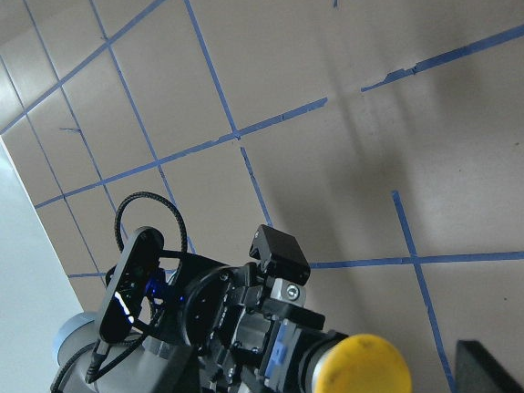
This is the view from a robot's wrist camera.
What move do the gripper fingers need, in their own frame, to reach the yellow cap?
Right by 0.6 inches, down by 0.4 inches, back by 0.0 inches
